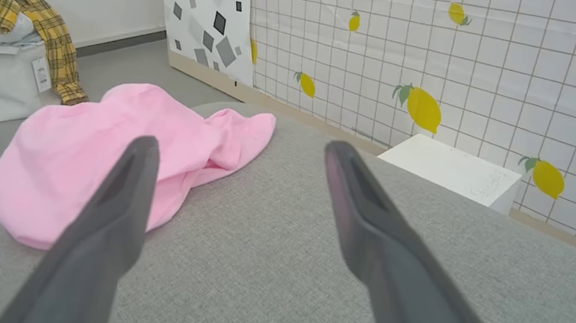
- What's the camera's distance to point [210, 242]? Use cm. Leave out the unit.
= 33.8
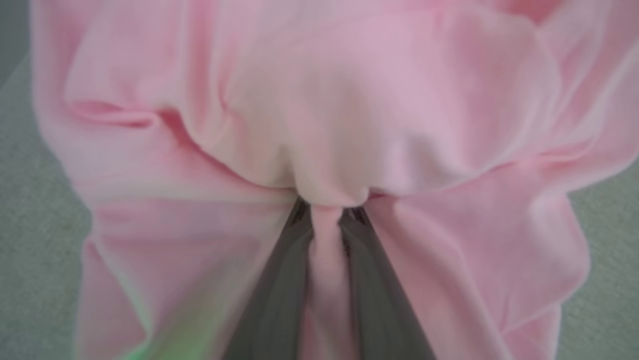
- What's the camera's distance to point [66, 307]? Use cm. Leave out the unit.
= 9.0
